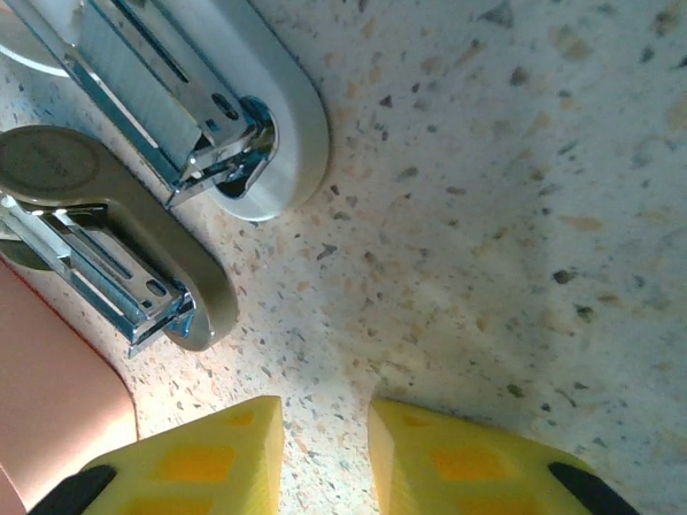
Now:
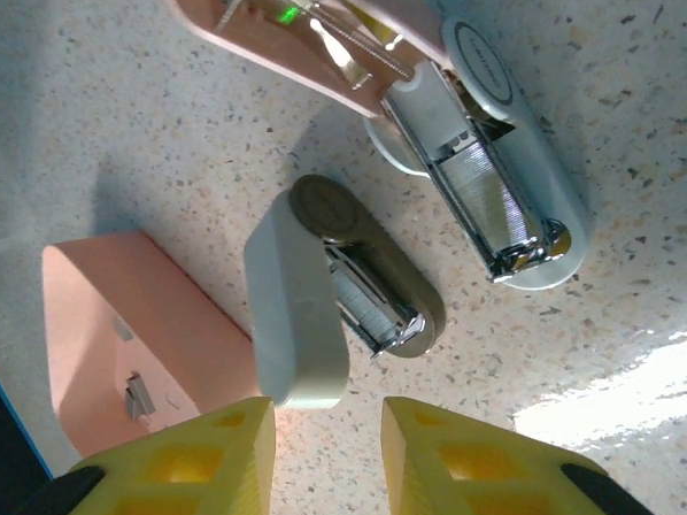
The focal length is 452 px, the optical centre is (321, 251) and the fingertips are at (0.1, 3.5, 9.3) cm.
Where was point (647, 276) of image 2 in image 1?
[411, 161]
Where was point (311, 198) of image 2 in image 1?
[18, 151]
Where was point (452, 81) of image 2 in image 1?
out of view
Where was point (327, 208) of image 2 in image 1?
[44, 162]
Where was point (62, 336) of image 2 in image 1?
out of view
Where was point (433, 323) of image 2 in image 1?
[202, 299]
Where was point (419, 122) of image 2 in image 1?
out of view
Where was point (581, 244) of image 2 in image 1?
[291, 128]
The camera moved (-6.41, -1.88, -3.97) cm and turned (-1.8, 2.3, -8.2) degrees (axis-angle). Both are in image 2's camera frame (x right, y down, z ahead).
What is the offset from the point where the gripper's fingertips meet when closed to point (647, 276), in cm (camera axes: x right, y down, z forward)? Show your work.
Same point in image 1: (411, 161)
Lens distortion: small
Without the rotation = (411, 161) rotated by (1.8, -2.3, 8.2) degrees = (406, 159)
Disparity in x = 406 - 647 = -241 px
Pixels from centre = 406 - 321 = 85 px
Depth = (focal length * move right - pixels from centre * move ahead) / disparity = (452 * (-6.41) - 85 * (-3.97)) / (-241) = (-2897.32 - (-337.45)) / (-241) = -2559.87 / (-241) = 10.6 cm
Right of the camera: about 7.8 cm
Down from the camera: about 0.6 cm
Offset = (right, down, depth) - fingertips = (7.8, 0.6, 10.6) - (0.1, 3.5, 9.3) = (7.7, -2.9, 1.3) cm
Between the fingers? no
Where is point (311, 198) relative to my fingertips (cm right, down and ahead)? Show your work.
Same point in image 1: (18, 151)
Lens distortion: small
Without the rotation = (18, 151) rotated by (1.8, -2.3, 8.2) degrees = (7, 88)
Disparity in x = 7 - 311 = -304 px
Pixels from centre = 7 - 321 = -314 px
Depth = (focal length * move right - pixels from centre * move ahead) / disparity = (452 * (-6.41) - (-314) * (-3.97)) / (-304) = (-2897.32 - 1246.58) / (-304) = -4143.9 / (-304) = 13.6 cm
Right of the camera = (x - centre x) * depth / focal length = (311 - 321) * 13.6 / 452 = -0.3 cm
Down from the camera = (y - centre y) * depth / focal length = (198 - 251) * 13.6 / 452 = -1.6 cm
Offset = (right, down, depth) - fingertips = (-0.3, -1.6, 13.6) - (0.1, 3.5, 9.3) = (-0.4, -5.1, 4.3) cm
Between the fingers? no
